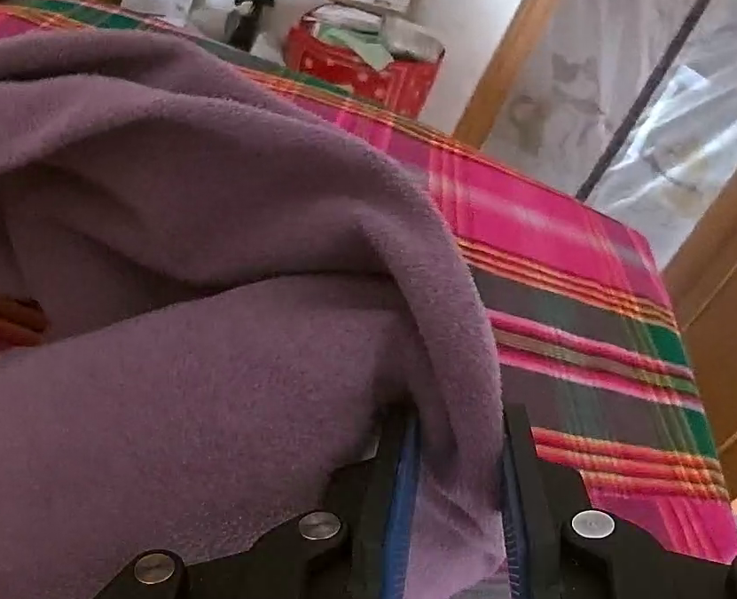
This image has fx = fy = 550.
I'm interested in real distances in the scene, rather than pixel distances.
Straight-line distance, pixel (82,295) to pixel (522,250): 28 centimetres.
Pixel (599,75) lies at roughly 138 centimetres from the camera.
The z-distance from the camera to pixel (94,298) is 14 centimetres.
